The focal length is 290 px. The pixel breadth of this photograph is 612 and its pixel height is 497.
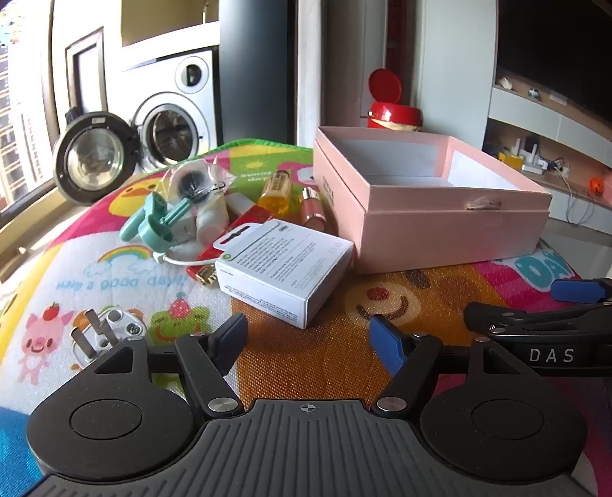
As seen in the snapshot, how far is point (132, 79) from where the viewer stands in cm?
107.1

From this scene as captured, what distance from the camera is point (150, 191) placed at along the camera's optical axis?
32.9 centimetres

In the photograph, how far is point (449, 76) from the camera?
1.223m

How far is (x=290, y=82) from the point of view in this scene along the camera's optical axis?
3.432 ft

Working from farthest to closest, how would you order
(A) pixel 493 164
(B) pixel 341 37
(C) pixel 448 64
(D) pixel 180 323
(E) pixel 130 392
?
(C) pixel 448 64 → (B) pixel 341 37 → (A) pixel 493 164 → (D) pixel 180 323 → (E) pixel 130 392

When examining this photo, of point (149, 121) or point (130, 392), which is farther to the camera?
point (149, 121)

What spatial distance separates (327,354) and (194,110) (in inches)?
52.76

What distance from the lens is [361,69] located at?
116.3 cm

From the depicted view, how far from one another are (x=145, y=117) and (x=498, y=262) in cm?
157.0

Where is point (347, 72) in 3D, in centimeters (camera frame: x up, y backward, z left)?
(86.6, -117.9, -19.3)

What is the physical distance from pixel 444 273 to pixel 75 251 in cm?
33.8

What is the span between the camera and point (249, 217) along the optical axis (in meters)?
0.228

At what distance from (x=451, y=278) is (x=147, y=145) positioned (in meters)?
1.576

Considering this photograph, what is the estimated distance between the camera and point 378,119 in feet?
3.663

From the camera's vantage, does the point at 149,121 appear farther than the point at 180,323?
Yes

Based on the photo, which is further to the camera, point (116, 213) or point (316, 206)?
point (116, 213)

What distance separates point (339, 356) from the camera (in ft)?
0.491

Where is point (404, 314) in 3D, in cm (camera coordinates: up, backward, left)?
(-4.0, -17.5, -6.3)

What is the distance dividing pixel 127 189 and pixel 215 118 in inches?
38.97

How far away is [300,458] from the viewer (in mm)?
45

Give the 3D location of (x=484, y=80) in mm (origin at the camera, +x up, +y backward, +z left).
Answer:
(964, -1168, -997)

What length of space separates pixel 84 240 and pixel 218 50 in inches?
45.69

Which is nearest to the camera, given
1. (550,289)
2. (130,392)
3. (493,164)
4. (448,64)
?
(130,392)
